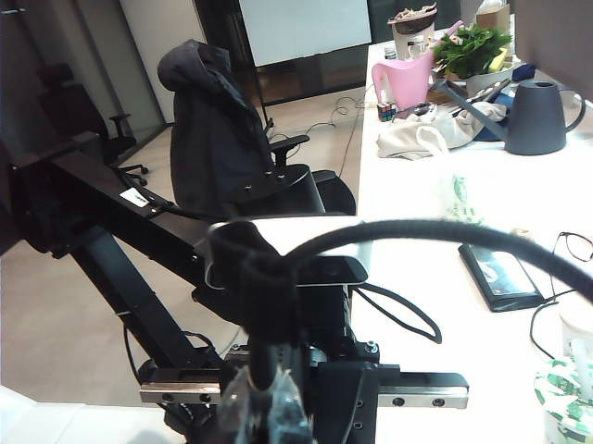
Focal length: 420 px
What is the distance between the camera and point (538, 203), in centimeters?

Approximately 90.7 centimeters.

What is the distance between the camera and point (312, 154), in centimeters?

Approximately 360.0 centimeters.

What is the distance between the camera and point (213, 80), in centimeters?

Approximately 145.1 centimeters.

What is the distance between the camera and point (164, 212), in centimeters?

Approximately 37.5 centimeters.

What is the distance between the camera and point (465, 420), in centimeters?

Approximately 52.5 centimeters.

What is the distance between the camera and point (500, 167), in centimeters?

Approximately 108.5 centimeters.

